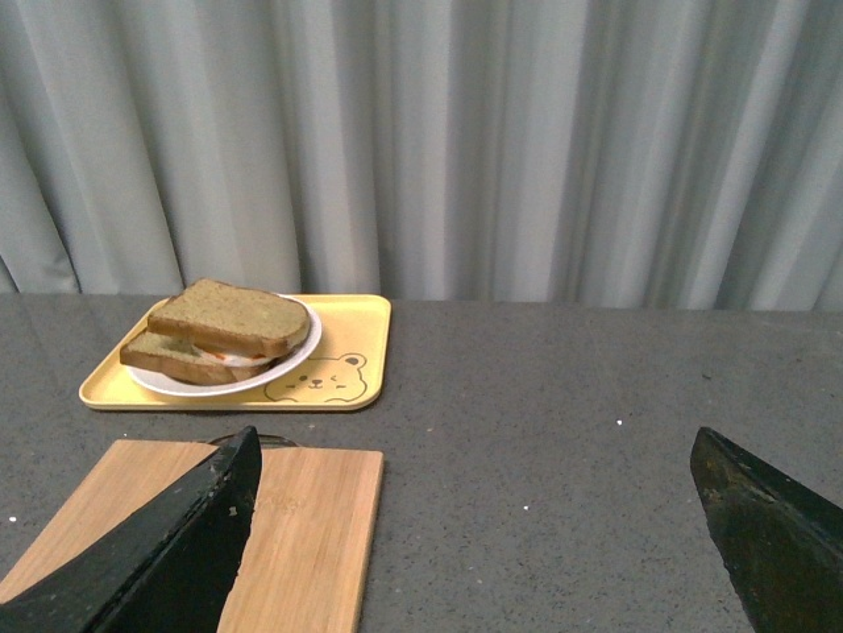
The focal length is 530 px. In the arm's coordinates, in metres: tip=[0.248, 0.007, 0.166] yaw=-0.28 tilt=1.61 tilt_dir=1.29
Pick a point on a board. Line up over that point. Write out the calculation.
Board: pixel (304, 529)
Spot straight below the gripper: below the image
Gap right in the image ≈ -0.100 m
Gap up in the image ≈ 0.185 m
Image right, in the arm's axes = (cos(yaw), sin(yaw)) = (cos(-0.28), sin(-0.28)) = (0.961, -0.276)
Image up, in the arm's axes = (-sin(yaw), cos(yaw)) = (0.276, 0.961)
Move = gap right × image right + gap up × image up = -0.100 × (0.961, -0.276) + 0.185 × (0.276, 0.961) = (-0.045, 0.205) m
New position = tip + move = (0.248, 0.007) + (-0.045, 0.205) = (0.203, 0.212) m
Length of the move = √((-0.045)² + 0.205²) = 0.210 m
Lined up before moving (within 0.02 m)? 0.210 ≥ 0.02, so no
